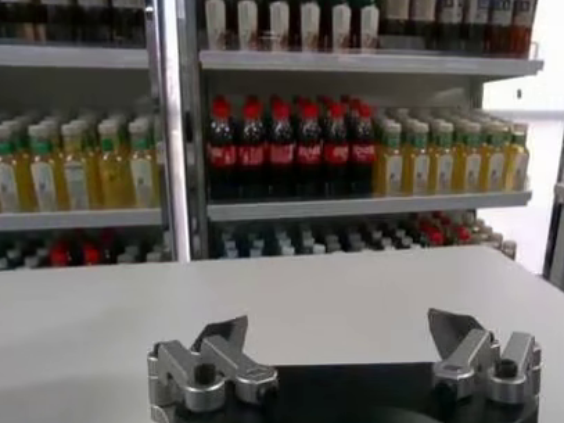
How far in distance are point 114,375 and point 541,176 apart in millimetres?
1850

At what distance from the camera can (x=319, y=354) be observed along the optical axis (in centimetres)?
41.4

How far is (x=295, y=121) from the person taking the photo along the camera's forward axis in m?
1.165

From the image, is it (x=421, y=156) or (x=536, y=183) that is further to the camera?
(x=536, y=183)

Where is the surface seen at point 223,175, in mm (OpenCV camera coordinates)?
(-138, -87, 1144)

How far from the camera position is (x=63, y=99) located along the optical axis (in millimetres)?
1382

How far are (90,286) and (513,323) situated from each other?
1.557ft

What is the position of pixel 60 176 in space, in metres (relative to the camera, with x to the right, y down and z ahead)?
(-0.505, -0.078, 1.112)

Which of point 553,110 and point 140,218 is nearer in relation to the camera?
point 140,218

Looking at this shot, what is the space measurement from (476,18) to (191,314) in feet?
3.492

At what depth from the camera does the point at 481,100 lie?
1.495 m

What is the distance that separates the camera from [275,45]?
111.0 cm

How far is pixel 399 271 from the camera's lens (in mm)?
587

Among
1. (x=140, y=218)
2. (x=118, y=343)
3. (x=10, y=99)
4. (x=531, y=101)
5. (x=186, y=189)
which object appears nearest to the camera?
(x=118, y=343)

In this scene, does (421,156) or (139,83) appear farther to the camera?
(139,83)

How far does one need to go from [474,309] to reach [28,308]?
479mm

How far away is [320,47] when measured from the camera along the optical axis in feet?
3.736

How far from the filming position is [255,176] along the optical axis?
1156 millimetres

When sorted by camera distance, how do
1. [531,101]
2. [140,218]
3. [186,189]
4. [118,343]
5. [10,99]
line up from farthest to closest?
1. [531,101]
2. [10,99]
3. [140,218]
4. [186,189]
5. [118,343]

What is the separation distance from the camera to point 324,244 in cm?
131.7

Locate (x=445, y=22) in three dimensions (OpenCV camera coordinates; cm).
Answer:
(41.5, -47.8, 113.9)

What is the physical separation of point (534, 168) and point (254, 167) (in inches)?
49.26

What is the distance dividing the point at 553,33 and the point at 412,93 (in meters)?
0.656
